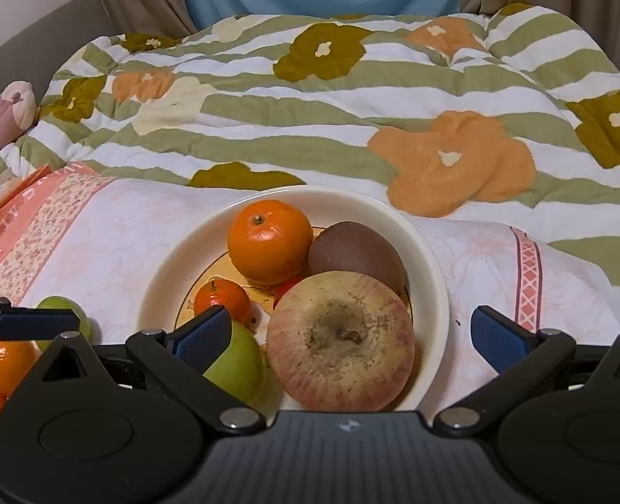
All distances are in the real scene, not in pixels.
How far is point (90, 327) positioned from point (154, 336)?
0.733 feet

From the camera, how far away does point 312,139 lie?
638 millimetres

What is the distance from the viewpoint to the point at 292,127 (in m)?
0.683

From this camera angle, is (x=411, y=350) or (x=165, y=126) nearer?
(x=411, y=350)

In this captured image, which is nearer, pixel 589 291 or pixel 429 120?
pixel 589 291

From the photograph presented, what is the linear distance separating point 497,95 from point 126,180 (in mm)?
627

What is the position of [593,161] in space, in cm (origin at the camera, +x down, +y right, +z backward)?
(-14.2, 46.4, -47.3)

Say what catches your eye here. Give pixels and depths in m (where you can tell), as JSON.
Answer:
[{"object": "pale apple", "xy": [341, 340], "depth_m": 0.156}, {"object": "bowl", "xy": [430, 282], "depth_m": 0.204}, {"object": "green fruit", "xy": [60, 305]}]

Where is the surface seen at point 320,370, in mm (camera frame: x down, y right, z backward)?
(50, 4, -153)

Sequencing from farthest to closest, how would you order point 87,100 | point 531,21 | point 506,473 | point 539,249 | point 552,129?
point 87,100, point 531,21, point 552,129, point 539,249, point 506,473

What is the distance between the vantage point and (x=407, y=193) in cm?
53.7

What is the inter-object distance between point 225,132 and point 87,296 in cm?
54.4

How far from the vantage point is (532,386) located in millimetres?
64

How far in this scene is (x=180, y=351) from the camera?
9.8 centimetres

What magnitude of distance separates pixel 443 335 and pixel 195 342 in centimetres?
12.9

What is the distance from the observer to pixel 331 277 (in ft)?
0.577

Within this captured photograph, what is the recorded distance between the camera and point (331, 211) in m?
0.267

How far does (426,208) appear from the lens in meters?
0.516
